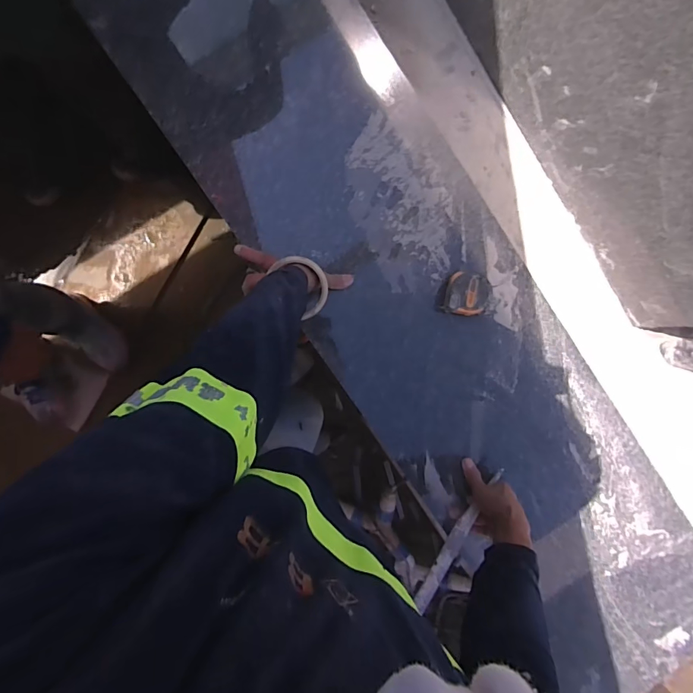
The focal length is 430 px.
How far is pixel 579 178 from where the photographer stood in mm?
690

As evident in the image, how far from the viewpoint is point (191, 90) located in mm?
676

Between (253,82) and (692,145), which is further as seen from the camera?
(253,82)

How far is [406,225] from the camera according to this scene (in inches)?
28.35

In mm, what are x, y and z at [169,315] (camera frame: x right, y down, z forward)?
(-597, -105, 1450)

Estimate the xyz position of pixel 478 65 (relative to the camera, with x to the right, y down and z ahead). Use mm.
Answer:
(226, -481, 736)

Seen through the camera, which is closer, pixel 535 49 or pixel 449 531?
pixel 535 49

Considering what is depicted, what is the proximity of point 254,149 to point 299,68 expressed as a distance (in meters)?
0.152

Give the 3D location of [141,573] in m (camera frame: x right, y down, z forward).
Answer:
(-0.084, 0.093, 0.176)

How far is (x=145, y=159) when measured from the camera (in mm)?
1329

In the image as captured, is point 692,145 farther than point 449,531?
No

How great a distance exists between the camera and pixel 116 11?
0.661 meters

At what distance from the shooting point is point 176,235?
4.615 ft

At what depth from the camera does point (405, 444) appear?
29.22 inches

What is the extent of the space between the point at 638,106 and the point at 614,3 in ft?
0.389

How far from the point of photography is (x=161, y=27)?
666mm

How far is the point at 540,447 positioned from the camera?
30.25 inches

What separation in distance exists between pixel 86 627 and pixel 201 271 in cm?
140.1

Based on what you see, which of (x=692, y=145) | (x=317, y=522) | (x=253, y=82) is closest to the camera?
(x=317, y=522)

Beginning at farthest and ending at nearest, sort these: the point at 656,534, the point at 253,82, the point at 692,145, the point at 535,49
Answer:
the point at 656,534, the point at 253,82, the point at 535,49, the point at 692,145

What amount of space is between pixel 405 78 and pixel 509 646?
31.95 inches

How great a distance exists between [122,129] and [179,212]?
0.270 metres

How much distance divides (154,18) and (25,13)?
0.178 m
